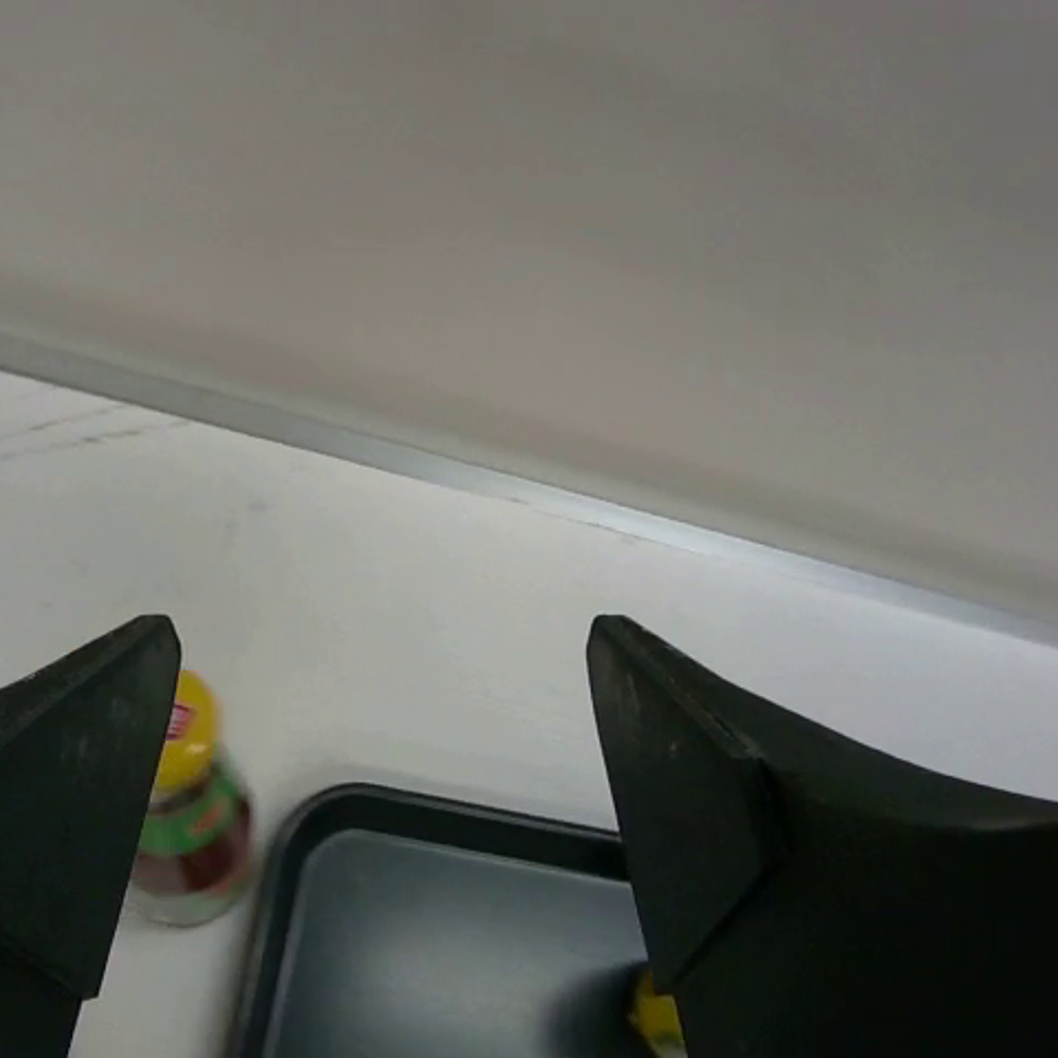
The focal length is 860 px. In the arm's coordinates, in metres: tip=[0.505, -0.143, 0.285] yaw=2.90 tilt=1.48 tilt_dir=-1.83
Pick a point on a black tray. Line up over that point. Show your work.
Black tray: pixel (430, 926)
Where the gripper would land: (276, 912)
Error right in the picture ≈ 0.070 m
Error up in the picture ≈ 0.001 m
Picture right, in the arm's axes = (cos(yaw), sin(yaw)) = (cos(2.90), sin(2.90)) = (-0.971, 0.239)
Picture up, in the arm's axes = (-sin(yaw), cos(yaw)) = (-0.239, -0.971)
Move = error right × picture right + error up × picture up = 0.070 × (-0.971, 0.239) + 0.001 × (-0.239, -0.971) = (-0.068, 0.016) m
New position = tip + move = (0.505, -0.143) + (-0.068, 0.016) = (0.437, -0.127) m
Length of the move = √((-0.068)² + 0.016²) = 0.070 m
Already lined up (within 0.02 m)? 0.070 ≥ 0.02, so no
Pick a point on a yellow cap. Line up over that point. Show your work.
Yellow cap: pixel (190, 739)
Where the gripper would land: (276, 912)
Error right in the picture ≈ -0.033 m
Error up in the picture ≈ 0.009 m
Picture right, in the arm's axes = (cos(yaw), sin(yaw)) = (cos(2.90), sin(2.90)) = (-0.971, 0.239)
Picture up, in the arm's axes = (-sin(yaw), cos(yaw)) = (-0.239, -0.971)
Move = error right × picture right + error up × picture up = -0.033 × (-0.971, 0.239) + 0.009 × (-0.239, -0.971) = (0.030, -0.017) m
New position = tip + move = (0.505, -0.143) + (0.030, -0.017) = (0.535, -0.160) m
Length of the move = √(0.030² + (-0.017)²) = 0.034 m
Already lined up (within 0.02 m)? 0.034 ≥ 0.02, so no
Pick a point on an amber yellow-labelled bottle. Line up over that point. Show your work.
Amber yellow-labelled bottle: pixel (190, 871)
Where the gripper would land: (276, 912)
Error right in the picture ≈ -0.033 m
Error up in the picture ≈ -0.004 m
Picture right, in the arm's axes = (cos(yaw), sin(yaw)) = (cos(2.90), sin(2.90)) = (-0.971, 0.239)
Picture up, in the arm's axes = (-sin(yaw), cos(yaw)) = (-0.239, -0.971)
Move = error right × picture right + error up × picture up = -0.033 × (-0.971, 0.239) + (-0.004) × (-0.239, -0.971) = (0.033, -0.004) m
New position = tip + move = (0.505, -0.143) + (0.033, -0.004) = (0.538, -0.147) m
Length of the move = √(0.033² + (-0.004)²) = 0.033 m
Already lined up (within 0.02 m)? 0.033 ≥ 0.02, so no
